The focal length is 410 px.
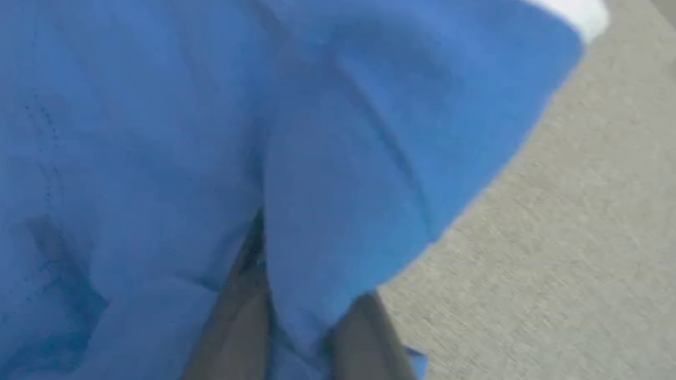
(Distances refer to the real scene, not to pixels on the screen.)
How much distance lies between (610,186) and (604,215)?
0.64 inches

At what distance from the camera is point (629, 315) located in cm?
22.5

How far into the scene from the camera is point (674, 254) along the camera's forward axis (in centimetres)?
24.3

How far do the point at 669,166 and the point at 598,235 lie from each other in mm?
71

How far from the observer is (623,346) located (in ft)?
0.728

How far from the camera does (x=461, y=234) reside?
0.193 m

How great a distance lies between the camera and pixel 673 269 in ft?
0.791

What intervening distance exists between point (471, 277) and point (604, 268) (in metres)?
0.078

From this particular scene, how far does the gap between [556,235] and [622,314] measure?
2.18 inches

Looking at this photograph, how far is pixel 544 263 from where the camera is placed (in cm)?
20.8

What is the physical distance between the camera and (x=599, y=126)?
0.758 ft

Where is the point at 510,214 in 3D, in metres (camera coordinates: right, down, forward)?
(0.079, 0.011, 0.203)

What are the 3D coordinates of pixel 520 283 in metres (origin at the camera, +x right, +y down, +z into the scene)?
(0.082, 0.042, 0.202)

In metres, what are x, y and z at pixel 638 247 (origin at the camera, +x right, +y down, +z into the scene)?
(0.154, 0.029, 0.232)

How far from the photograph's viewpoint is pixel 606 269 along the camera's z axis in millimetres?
222

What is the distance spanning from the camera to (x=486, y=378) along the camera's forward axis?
191mm
